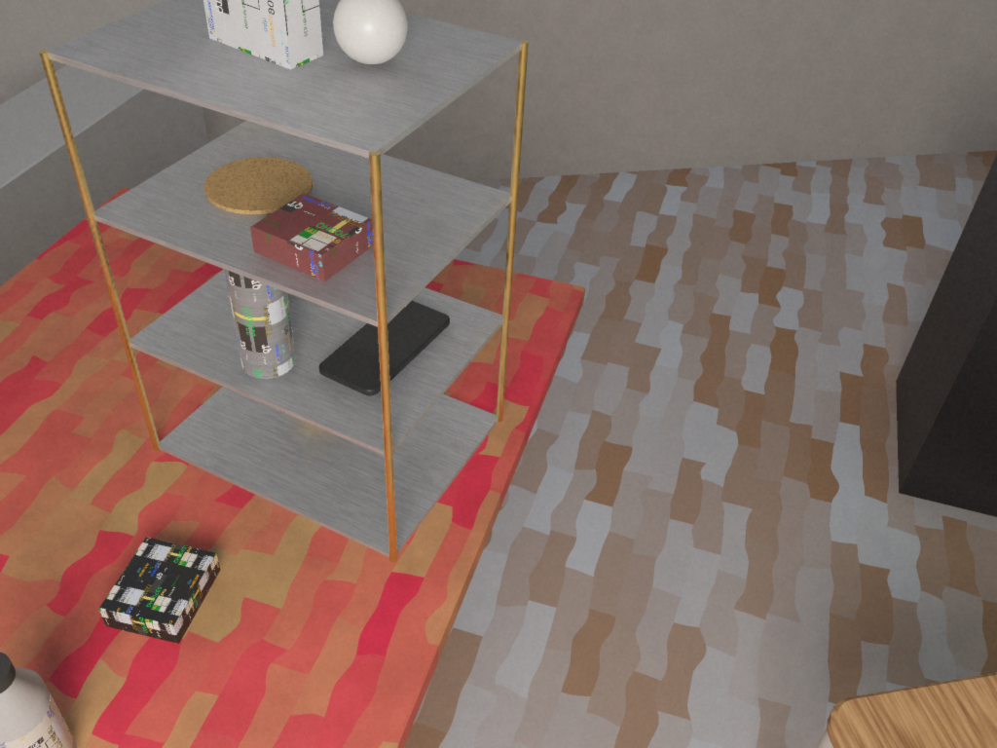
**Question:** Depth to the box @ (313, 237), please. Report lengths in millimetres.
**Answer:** Roughly 785 mm.

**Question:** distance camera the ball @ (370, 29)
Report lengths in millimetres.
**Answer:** Roughly 715 mm.

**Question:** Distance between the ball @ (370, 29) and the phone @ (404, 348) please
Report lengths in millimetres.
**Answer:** Roughly 333 mm.

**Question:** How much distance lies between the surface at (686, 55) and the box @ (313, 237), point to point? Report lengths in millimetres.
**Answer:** Roughly 2384 mm.

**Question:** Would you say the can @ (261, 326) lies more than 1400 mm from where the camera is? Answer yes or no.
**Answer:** No.

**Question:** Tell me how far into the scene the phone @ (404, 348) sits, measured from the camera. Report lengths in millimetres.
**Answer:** Roughly 945 mm.

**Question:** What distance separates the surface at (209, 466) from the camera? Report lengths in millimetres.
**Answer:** Roughly 1026 mm.

